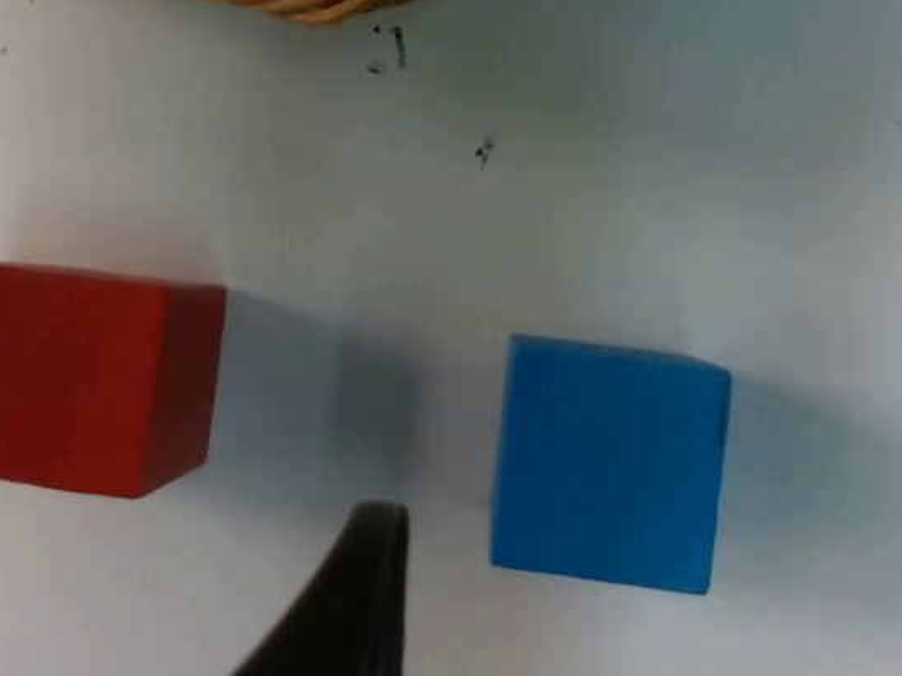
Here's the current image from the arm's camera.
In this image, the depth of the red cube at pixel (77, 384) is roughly 23.1 centimeters.
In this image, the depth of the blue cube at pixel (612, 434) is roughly 22.5 centimeters.
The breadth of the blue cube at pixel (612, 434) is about 4.8 centimeters.
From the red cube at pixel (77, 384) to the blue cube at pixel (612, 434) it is 12.1 centimeters.
